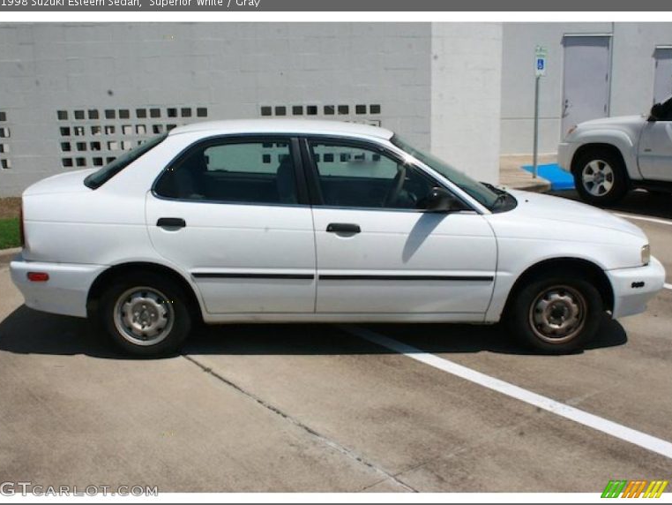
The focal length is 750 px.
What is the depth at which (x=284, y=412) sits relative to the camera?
4574mm

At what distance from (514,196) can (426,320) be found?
137cm

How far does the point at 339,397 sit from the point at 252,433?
2.28 ft

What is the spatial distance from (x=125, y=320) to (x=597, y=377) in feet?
10.8

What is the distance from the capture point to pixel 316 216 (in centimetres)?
515

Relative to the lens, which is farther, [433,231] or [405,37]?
[405,37]

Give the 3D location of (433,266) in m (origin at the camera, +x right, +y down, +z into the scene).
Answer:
(0.68, 0.09, 5.21)

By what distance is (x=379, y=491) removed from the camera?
12.3 feet

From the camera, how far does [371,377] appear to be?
5100mm

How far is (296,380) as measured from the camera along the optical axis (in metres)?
5.05

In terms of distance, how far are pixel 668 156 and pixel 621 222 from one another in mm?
5067

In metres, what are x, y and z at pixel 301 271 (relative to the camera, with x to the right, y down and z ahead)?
(-0.24, 0.13, 5.16)

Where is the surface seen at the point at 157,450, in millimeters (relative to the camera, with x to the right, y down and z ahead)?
(-983, 1090, 4135)

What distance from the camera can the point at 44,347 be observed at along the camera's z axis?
5659 mm

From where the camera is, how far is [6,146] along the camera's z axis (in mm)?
10781

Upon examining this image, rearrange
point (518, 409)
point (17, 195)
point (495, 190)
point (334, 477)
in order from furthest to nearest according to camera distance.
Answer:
1. point (17, 195)
2. point (495, 190)
3. point (518, 409)
4. point (334, 477)

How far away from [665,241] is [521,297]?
4594 millimetres

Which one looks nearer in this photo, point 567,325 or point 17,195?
point 567,325

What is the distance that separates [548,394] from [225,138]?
2.80m

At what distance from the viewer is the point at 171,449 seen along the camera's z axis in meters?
4.15

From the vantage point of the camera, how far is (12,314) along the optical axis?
6397 mm

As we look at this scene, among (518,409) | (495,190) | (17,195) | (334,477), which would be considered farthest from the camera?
(17,195)
